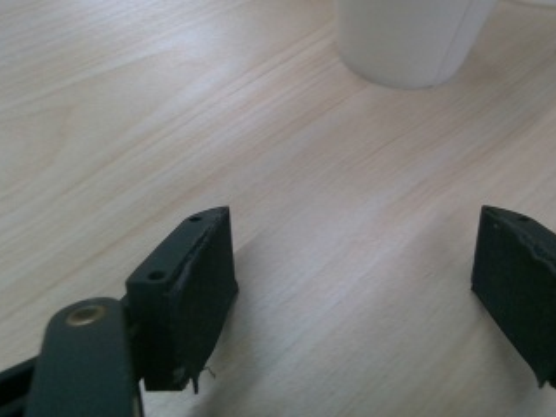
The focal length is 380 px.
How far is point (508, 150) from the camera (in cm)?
12.9
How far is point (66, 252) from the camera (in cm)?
11.1
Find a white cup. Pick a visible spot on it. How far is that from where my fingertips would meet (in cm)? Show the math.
Where the fingertips would meet: at (352, 230), depth ≈ 11.2 cm
White cup: at (410, 39), depth ≈ 12.4 cm
Ahead = object depth - fingertip depth = 12.4 - 11.2 = 1.2 cm
Right of the fingertips ≈ 2.1 cm
Down from the fingertips ≈ -6.2 cm
Distance = sqrt(ahead^2 + right^2 + down^2) = sqrt(1.2^2 + 2.1^2 + (-6.2)^2) = 6.7 cm
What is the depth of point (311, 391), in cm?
9.1
